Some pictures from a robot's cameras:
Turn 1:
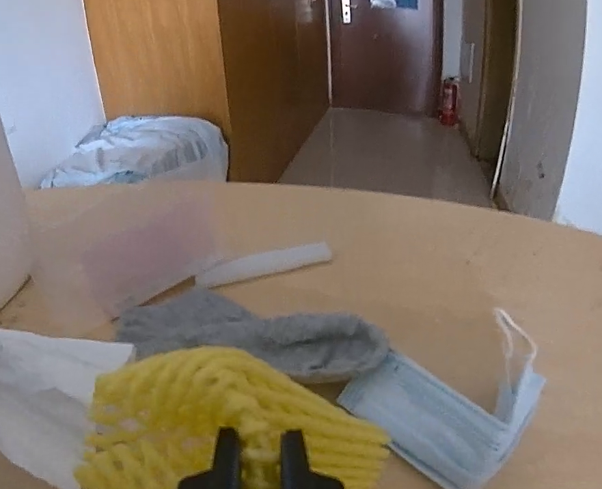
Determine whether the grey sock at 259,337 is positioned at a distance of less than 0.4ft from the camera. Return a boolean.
False
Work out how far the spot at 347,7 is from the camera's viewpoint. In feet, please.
11.1ft or so.
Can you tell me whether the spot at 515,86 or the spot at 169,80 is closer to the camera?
The spot at 169,80 sits closer.
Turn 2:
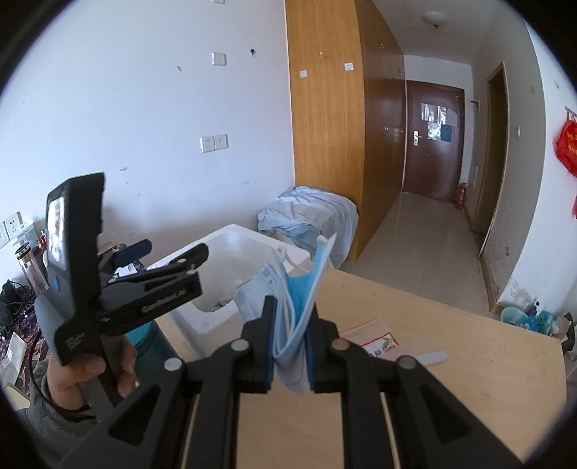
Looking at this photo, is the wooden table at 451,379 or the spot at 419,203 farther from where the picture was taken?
The spot at 419,203 is further.
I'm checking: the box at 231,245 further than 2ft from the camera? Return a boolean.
False
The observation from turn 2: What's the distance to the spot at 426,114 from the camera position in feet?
It's roughly 8.6ft from the lens.
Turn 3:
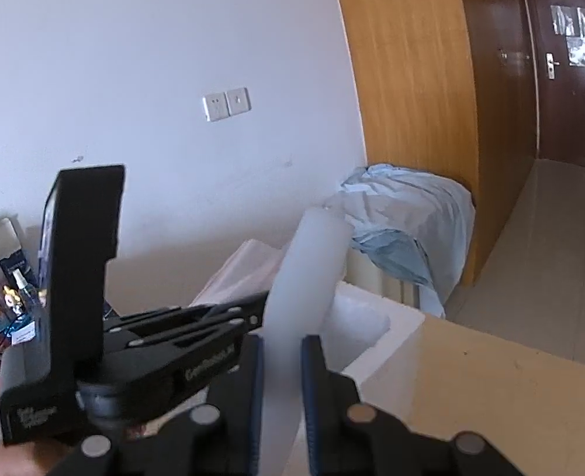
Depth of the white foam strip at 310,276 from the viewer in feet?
Looks like 0.5ft.
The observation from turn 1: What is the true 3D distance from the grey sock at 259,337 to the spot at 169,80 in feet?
My estimate is 5.2ft.
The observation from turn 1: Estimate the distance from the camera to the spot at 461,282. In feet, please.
Depth: 1.0ft.
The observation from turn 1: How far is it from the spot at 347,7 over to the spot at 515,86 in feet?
Looks like 7.0ft.
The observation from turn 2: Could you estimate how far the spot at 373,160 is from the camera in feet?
Roughly 5.2ft.
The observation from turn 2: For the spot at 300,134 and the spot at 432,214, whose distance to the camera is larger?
The spot at 432,214, by depth.
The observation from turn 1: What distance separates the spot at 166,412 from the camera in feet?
The depth is 0.4ft.
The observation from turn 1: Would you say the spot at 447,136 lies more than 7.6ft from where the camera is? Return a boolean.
True
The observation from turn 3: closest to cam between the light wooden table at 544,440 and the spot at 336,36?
The light wooden table at 544,440, I think.
